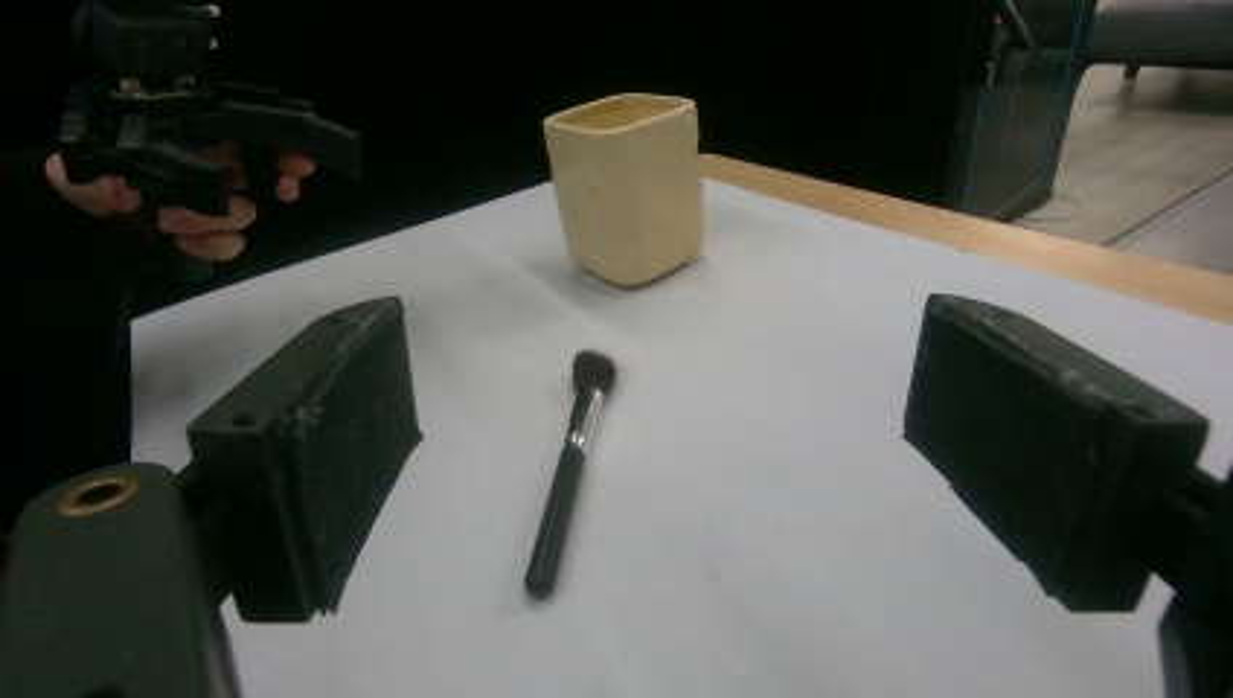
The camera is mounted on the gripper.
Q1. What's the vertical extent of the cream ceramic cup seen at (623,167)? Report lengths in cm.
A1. 11.1 centimetres

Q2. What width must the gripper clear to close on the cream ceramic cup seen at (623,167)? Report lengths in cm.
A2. 10.2 centimetres

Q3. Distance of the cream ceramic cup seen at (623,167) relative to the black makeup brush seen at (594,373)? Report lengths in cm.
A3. 13.7 centimetres

